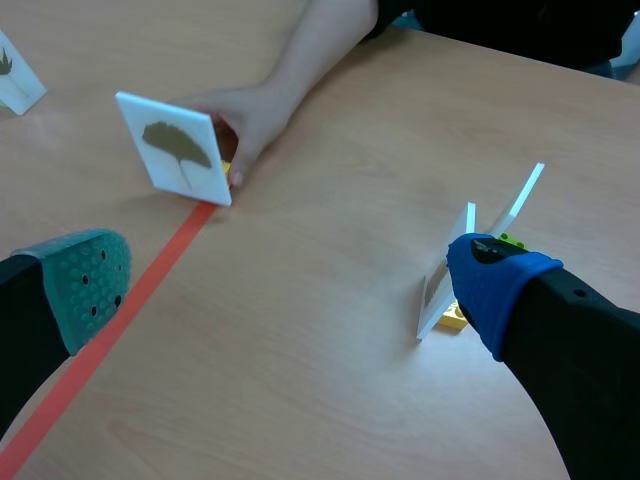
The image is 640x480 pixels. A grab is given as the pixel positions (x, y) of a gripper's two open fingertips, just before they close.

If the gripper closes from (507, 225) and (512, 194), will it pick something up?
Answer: No

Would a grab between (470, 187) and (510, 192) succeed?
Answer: No

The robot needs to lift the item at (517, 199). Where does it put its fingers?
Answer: [[493, 201], [526, 218]]

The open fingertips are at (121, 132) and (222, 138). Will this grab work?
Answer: Yes

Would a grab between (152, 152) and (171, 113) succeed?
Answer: Yes

